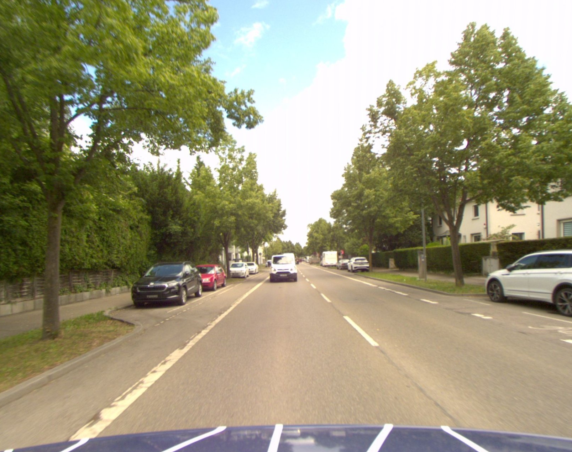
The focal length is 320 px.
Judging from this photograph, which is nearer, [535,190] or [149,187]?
[535,190]

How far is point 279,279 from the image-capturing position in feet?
73.5

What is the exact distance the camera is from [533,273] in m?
9.06

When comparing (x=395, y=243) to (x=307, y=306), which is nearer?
(x=307, y=306)

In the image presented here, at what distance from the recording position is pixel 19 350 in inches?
228

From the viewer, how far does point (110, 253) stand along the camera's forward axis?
13909 mm

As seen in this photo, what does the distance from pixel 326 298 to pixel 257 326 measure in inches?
229

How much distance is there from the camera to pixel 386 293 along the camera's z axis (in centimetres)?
1498

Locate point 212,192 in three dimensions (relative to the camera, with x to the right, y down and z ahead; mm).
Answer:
(-4878, -2138, 21854)

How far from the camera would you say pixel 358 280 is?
23703mm

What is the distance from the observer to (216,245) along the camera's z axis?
93.3 feet

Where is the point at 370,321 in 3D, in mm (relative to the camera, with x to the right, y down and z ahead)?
(2207, 2511, 8274)

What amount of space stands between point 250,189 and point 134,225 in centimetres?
995

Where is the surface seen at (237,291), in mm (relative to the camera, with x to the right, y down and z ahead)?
(-2648, 3589, 17229)

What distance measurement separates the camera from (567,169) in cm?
1252

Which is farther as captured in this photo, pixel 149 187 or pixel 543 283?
pixel 149 187

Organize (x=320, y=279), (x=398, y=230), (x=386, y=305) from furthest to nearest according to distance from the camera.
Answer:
(x=398, y=230), (x=320, y=279), (x=386, y=305)

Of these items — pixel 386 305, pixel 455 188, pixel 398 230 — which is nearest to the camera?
pixel 386 305

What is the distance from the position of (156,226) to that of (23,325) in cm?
995

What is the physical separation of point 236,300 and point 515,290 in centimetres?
984

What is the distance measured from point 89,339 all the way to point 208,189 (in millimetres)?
16397

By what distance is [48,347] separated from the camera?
226 inches

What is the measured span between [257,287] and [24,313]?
38.9 ft
